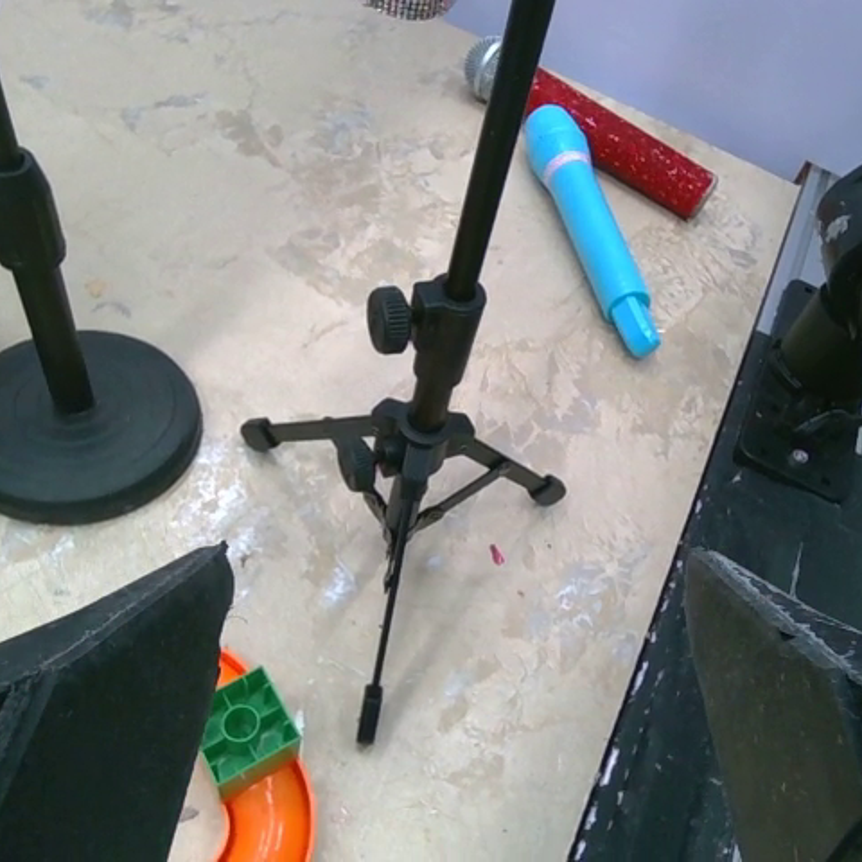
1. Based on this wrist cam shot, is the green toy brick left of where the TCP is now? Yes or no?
yes
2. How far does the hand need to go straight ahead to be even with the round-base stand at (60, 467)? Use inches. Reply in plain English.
About 5 inches along the axis.
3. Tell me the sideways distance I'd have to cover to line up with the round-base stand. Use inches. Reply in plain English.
Should be 7 inches to the left.
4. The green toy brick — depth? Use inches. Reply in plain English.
Somewhere near 11 inches.
